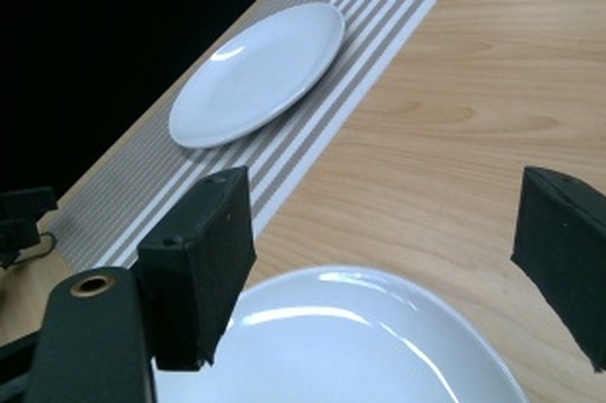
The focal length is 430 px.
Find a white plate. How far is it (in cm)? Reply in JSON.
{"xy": [269, 65], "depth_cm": 44.3}
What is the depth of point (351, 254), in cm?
23.7
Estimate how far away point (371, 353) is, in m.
0.184
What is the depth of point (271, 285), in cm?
21.5
